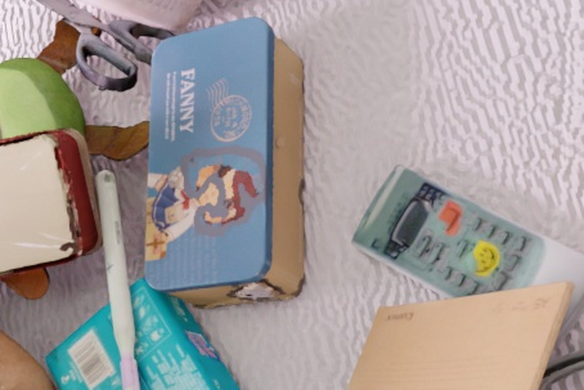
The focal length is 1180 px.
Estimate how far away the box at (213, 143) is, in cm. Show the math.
Endpoints: (228, 22), (226, 305)
Real span ≈ 17.7 cm
Span in pixels = √((228 - 226)² + (305 - 22)²) = 283 px
Depth = focal length · real span / span in pixels = 1180 · 17.7 / 283 = 73.8 cm
